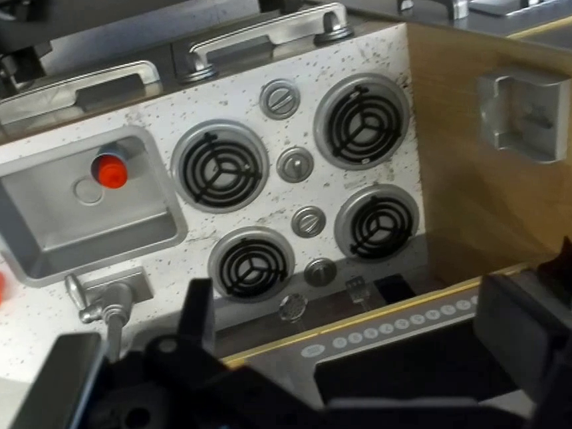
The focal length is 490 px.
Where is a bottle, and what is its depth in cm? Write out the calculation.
Position in the image: (112, 171)
Opposite edges: (92, 166), (126, 166)
Span in pixels = 126 - 92 = 34 px
Real span ≈ 4.5 cm
Distance = focal length · real span / span in pixels = 490 · 4.5 / 34 = 64.9 cm
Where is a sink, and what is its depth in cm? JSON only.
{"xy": [53, 212], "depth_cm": 71.9}
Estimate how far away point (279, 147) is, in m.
0.65
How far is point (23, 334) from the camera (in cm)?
73.7
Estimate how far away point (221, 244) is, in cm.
70.8
